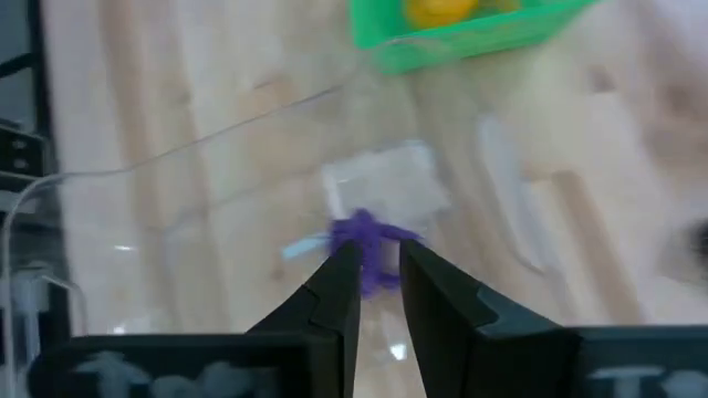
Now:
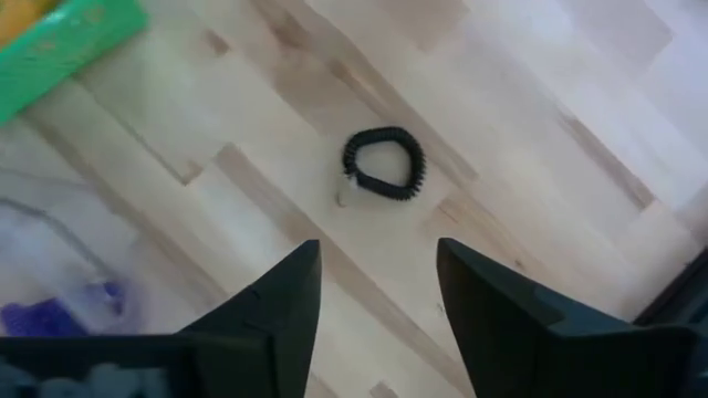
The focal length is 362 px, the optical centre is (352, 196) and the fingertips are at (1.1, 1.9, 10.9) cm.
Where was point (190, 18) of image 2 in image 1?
[587, 51]
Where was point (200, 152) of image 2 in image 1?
[542, 164]
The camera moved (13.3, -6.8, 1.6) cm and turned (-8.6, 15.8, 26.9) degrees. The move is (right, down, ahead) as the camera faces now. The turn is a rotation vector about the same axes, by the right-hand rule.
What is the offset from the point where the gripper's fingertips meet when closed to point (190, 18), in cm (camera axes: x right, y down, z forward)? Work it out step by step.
Same point in image 1: (587, 51)
Lens distortion: small
Without the rotation = (587, 51) rotated by (8.6, -15.8, -26.9) degrees = (384, -65)
Shift in x = 384 - 190 = 194 px
Pixels from centre = 384 - 352 = 32 px
Depth = (focal length · move right - pixels from centre · move ahead) / shift = (362 · 13.3 - 32 · 1.6) / 194 = (4814.6 - 51.2) / 194 = 4763.4 / 194 = 24.6 cm
Right of the camera ≈ -11.1 cm
Down from the camera ≈ -12.2 cm
Offset = (right, down, depth) - fingertips = (-11.1, -12.2, 24.6) - (1.1, 1.9, 10.9) = (-12.2, -14.1, 13.7) cm
If I closed now, would that point be between the fingertips? no
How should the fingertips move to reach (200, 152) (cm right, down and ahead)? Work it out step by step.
Same point in image 1: (542, 164)
Lens distortion: small
Without the rotation = (542, 164) rotated by (8.6, -15.8, -26.9) degrees = (392, 58)
Shift in x = 392 - 200 = 192 px
Pixels from centre = 392 - 352 = 40 px
Depth = (focal length · move right - pixels from centre · move ahead) / shift = (362 · 13.3 - 40 · 1.6) / 192 = (4814.6 - 64) / 192 = 4750.6 / 192 = 24.7 cm
Right of the camera = (x - centre x) · depth / focal length = (200 - 352) · 24.7 / 362 = -10.4 cm
Down from the camera = (y - centre y) · depth / focal length = (152 - 196) · 24.7 / 362 = -3.0 cm
Offset = (right, down, depth) - fingertips = (-10.4, -3.0, 24.7) - (1.1, 1.9, 10.9) = (-11.5, -4.9, 13.8) cm
If I closed now, would that point be between the fingertips? no
